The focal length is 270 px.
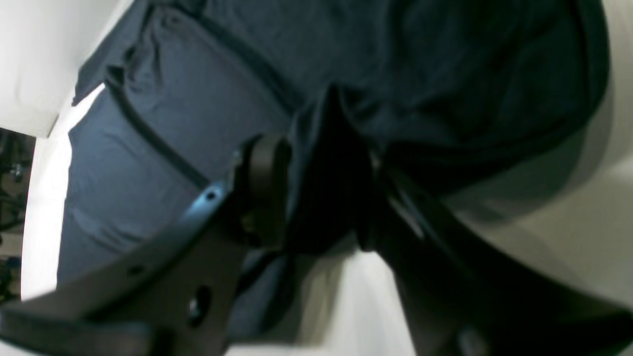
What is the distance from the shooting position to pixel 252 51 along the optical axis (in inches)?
8.91

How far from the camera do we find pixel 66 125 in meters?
0.640

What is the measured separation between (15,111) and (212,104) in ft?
2.393

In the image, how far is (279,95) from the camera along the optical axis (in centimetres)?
19.7

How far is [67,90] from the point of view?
2.097 feet

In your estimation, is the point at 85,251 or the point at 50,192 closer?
the point at 85,251

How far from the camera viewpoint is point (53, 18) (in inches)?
20.74

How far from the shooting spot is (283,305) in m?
0.162

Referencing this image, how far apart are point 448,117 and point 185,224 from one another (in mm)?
110

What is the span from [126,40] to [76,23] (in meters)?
0.232

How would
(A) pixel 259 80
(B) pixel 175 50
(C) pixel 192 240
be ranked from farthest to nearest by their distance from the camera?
(B) pixel 175 50
(A) pixel 259 80
(C) pixel 192 240

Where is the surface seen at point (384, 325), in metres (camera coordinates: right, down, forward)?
(0.033, 0.071, 0.130)

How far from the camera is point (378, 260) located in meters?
0.138

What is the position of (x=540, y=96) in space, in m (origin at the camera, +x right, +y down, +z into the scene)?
(0.090, -0.033, 0.108)

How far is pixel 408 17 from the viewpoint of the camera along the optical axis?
0.145 metres

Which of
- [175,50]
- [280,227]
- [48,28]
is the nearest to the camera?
[280,227]

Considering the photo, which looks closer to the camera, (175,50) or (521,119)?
(521,119)

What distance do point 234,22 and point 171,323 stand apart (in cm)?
26.4

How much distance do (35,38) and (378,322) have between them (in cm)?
81.0

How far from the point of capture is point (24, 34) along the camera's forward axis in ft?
1.737

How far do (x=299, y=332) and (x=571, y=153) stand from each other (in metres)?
0.155

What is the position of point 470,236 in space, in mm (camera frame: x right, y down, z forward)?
(36, 14, 64)

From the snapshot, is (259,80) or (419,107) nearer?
(419,107)
